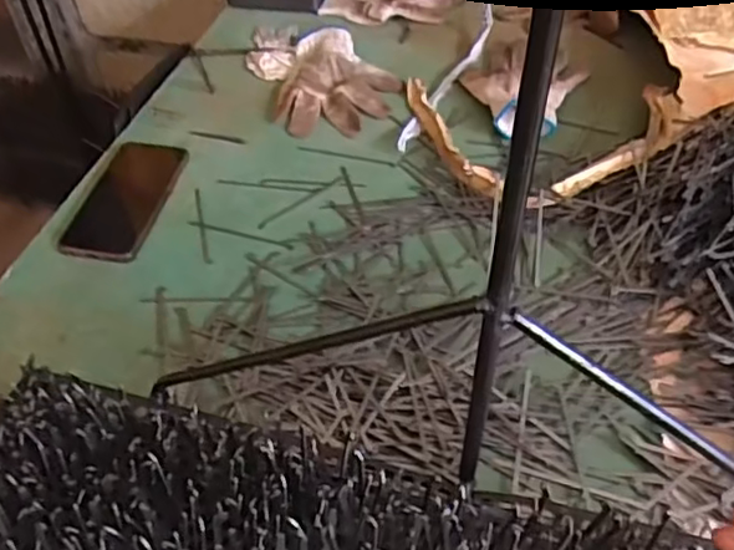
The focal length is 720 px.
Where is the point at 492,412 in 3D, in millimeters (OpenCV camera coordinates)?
(95, 105, 547)

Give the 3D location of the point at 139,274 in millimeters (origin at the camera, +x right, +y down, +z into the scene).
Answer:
(-212, -1, 671)

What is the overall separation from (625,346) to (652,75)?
42.8cm

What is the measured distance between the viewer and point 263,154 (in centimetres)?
79.0

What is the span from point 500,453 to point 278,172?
390 millimetres

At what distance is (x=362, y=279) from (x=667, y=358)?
0.873 feet

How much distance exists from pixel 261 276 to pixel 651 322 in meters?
0.346

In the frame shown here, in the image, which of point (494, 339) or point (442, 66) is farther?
point (442, 66)

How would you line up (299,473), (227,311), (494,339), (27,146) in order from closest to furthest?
(494,339), (299,473), (227,311), (27,146)

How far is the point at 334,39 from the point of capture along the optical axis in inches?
35.01

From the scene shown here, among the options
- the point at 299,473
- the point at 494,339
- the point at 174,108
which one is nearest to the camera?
the point at 494,339

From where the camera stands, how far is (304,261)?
67.5 centimetres

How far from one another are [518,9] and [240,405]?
69.2 centimetres

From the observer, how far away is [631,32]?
3.046 feet

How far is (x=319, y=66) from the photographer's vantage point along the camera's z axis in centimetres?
87.4

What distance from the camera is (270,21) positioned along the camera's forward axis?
98.2 centimetres

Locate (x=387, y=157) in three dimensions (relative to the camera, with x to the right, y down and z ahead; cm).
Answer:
(2.2, -12.6, 77.4)

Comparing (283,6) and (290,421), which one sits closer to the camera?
(290,421)

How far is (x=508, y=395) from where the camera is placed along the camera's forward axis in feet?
1.857

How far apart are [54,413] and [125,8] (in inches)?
46.80

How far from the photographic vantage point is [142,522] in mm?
375

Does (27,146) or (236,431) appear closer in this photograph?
(236,431)

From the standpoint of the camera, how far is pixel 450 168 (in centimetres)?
73.9
